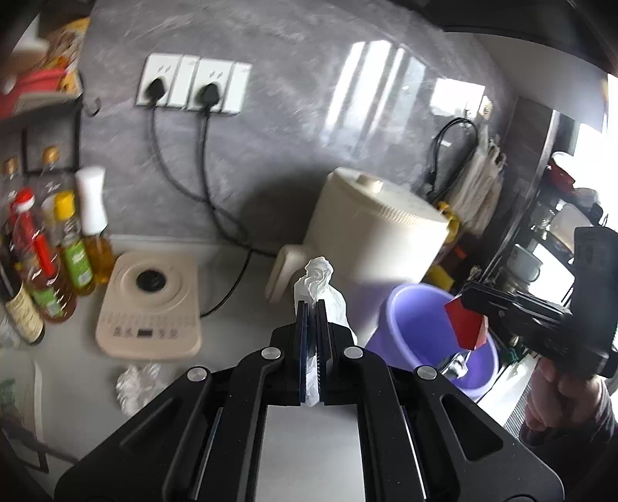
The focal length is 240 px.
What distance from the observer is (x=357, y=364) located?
72 mm

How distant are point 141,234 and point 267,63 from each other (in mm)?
384

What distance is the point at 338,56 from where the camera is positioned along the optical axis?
1.045 feet

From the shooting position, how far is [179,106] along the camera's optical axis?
28.0 centimetres

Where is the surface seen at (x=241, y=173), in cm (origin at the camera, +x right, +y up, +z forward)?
(-11.9, 13.1, 39.7)

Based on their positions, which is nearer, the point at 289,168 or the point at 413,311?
the point at 413,311

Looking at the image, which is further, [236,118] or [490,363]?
[236,118]

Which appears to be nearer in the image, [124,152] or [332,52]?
[124,152]

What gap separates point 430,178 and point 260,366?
2.082 feet

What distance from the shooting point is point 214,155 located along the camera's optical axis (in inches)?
14.15

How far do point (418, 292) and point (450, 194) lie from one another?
1.361ft

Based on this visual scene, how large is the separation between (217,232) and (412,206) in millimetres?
358

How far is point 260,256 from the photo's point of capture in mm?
502

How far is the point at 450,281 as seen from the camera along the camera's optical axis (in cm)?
62.6

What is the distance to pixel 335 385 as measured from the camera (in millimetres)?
66

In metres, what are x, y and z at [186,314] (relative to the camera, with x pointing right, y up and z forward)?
(-0.184, -0.102, 0.317)

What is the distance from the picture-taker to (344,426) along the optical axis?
0.26m

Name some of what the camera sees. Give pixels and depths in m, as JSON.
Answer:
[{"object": "cream induction hob", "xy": [150, 309], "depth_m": 0.297}, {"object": "bucket", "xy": [420, 324], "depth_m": 0.349}, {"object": "cream air fryer", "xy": [370, 235], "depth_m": 0.299}, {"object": "red wrapper", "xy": [465, 322], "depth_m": 0.173}, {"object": "white crumpled tissue", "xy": [319, 275], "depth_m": 0.140}]
